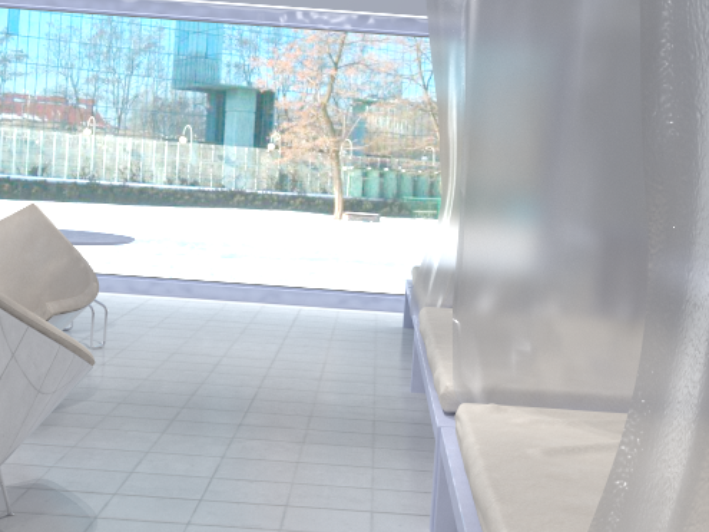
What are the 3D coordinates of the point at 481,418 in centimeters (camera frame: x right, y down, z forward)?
(32, 38, 318)

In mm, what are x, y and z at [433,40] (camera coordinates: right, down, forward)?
(354, -1009, 5650)

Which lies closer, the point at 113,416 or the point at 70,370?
the point at 70,370

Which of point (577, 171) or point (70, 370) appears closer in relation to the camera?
point (70, 370)

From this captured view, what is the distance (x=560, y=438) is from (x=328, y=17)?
5953mm

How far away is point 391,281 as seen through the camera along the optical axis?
1032 centimetres

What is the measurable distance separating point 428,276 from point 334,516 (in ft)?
7.31

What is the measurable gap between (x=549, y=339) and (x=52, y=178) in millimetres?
7474

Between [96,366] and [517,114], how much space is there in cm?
301

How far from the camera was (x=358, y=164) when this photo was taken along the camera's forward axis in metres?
10.2

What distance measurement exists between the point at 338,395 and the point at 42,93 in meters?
5.66

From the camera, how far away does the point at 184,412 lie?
4956mm

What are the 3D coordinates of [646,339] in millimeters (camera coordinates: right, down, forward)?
(313, 78, 1360)

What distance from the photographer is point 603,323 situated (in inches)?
137

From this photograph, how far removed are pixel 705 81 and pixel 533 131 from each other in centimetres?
219

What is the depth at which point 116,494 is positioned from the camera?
375 cm

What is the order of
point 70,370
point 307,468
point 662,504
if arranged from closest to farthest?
point 662,504 → point 70,370 → point 307,468

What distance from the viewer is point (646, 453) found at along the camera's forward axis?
1.35 metres

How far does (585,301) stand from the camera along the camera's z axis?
11.4 feet

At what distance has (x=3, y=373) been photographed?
288 centimetres

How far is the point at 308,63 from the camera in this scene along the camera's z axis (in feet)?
33.4

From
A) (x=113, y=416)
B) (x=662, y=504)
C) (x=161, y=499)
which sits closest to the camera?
(x=662, y=504)

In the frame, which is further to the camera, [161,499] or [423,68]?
[423,68]
